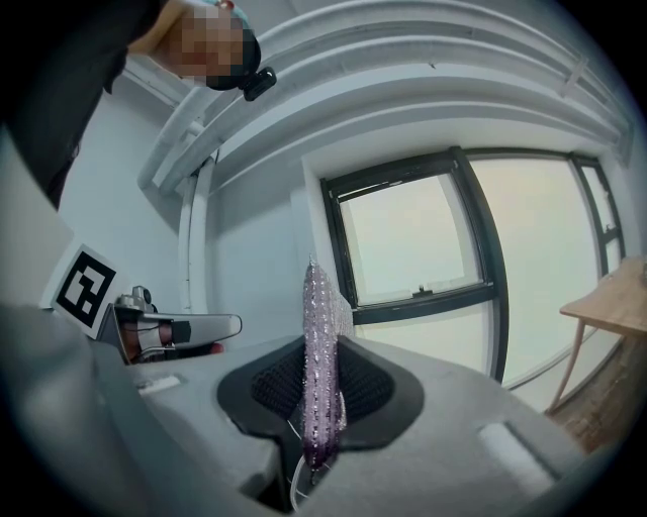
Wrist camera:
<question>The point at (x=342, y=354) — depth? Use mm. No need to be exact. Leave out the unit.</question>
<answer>88</answer>
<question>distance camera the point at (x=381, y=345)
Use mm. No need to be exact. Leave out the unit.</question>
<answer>80</answer>
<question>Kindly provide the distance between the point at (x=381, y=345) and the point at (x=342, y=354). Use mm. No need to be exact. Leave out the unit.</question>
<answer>26</answer>
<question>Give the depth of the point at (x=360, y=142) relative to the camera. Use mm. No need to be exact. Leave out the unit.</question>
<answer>671</answer>
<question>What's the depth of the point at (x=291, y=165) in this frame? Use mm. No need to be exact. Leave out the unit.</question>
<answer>736</answer>
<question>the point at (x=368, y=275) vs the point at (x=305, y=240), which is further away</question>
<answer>point at (x=368, y=275)</answer>
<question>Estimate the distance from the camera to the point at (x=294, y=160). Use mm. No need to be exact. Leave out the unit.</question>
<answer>733</answer>
